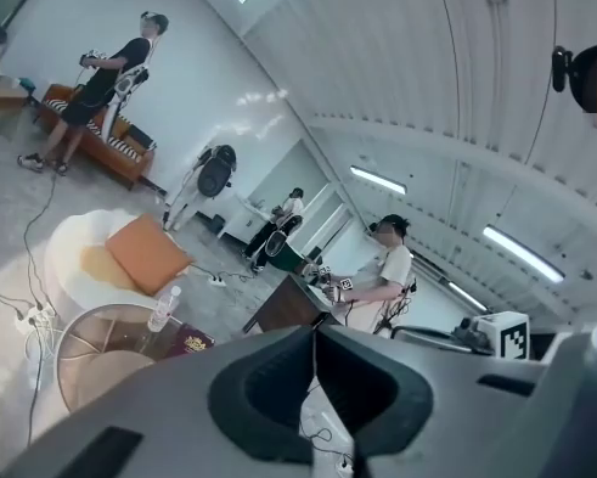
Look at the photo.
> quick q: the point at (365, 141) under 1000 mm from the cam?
no
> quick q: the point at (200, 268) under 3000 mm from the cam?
yes
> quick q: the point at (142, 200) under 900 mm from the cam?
no
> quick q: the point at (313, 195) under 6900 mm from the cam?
yes
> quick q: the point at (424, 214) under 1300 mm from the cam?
no
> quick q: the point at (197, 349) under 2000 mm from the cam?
yes
